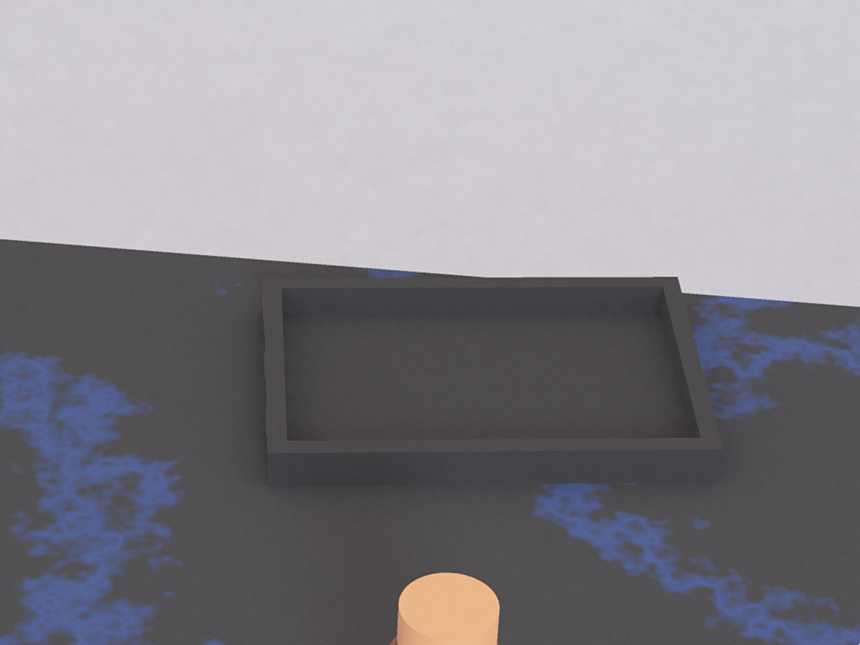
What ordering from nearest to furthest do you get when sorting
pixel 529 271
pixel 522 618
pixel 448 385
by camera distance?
pixel 522 618 → pixel 448 385 → pixel 529 271

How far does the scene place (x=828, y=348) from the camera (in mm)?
1057

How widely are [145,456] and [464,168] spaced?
1.996m

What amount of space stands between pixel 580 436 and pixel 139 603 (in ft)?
0.627

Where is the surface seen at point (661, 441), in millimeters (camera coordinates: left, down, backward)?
(-88, 45, -974)

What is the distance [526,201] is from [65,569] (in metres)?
2.008

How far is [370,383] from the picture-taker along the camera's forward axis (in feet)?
3.340

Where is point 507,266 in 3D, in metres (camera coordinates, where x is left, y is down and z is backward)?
(-0.085, -0.061, -2.792)

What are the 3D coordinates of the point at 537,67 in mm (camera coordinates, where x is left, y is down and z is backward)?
(-133, -316, -3160)

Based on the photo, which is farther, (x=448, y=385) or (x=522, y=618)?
(x=448, y=385)

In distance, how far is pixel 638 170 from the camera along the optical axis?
116.88 inches

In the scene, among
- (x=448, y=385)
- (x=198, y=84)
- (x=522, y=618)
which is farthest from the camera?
(x=198, y=84)

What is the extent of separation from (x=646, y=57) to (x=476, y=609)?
8.138 ft

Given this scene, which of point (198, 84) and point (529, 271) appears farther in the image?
point (198, 84)

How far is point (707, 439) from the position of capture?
0.976 metres

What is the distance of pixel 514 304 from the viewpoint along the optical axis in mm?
1061

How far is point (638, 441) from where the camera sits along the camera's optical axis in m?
0.973

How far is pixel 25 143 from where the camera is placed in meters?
2.959

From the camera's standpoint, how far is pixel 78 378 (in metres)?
1.018

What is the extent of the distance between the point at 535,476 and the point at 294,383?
4.29 inches

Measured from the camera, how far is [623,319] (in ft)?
3.486

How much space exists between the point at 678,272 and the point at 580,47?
0.508 meters

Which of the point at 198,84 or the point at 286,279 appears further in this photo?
the point at 198,84
